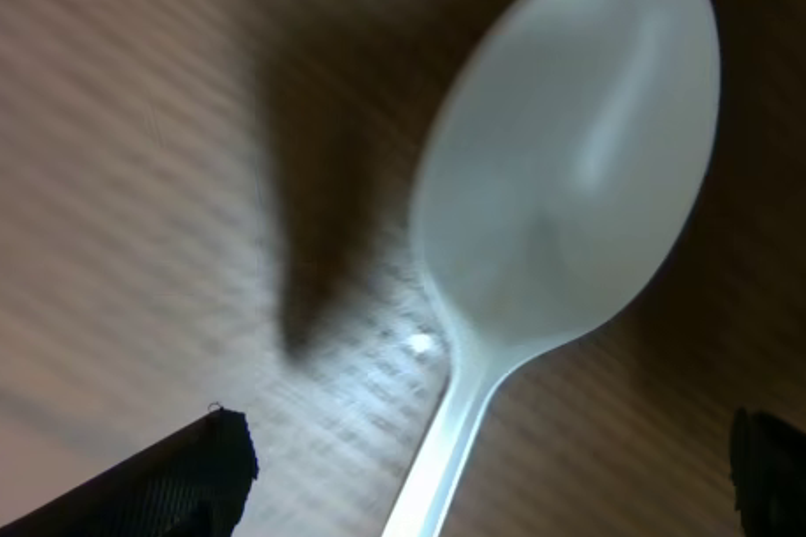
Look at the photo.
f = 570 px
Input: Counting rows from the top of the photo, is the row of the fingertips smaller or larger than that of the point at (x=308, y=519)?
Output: The row number is smaller for the fingertips.
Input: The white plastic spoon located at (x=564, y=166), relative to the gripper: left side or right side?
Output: Confirmed: right.
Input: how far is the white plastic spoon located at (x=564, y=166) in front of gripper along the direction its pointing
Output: Estimated 0.010 m.
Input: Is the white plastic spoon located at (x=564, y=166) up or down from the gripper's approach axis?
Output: It's up.
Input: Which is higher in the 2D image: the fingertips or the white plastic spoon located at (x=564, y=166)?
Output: The white plastic spoon located at (x=564, y=166) is higher in the 2D image.
